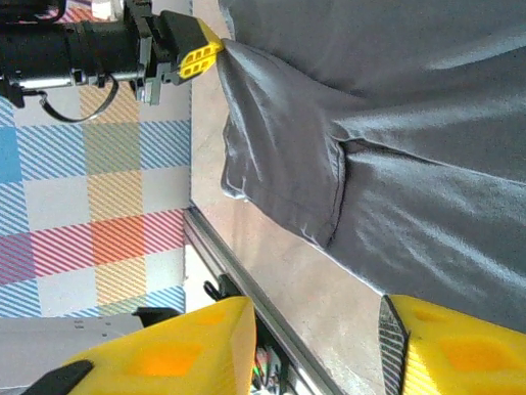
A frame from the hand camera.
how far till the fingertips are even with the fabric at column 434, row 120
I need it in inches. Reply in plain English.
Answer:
The approach depth from the fingertips to the fabric at column 434, row 120 is about 6.7 in.
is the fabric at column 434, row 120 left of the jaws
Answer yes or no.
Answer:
No
